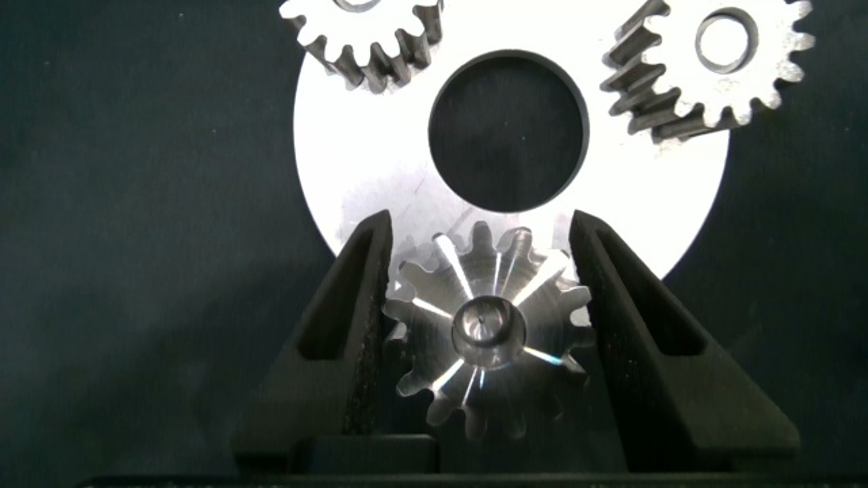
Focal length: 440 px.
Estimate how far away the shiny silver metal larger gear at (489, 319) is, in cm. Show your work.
Actual size ≈ 4.7 cm
Endpoints: (473, 226), (510, 436)
Size in the image = √((510 − 473)² + (436 − 226)²) = 213 px
Distance from the camera = focal length × actual size / size in the image = 440 × 4.7 / 213 = 9.7 cm
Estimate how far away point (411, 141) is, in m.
0.138
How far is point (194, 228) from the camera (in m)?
0.151
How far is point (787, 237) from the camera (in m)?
0.143
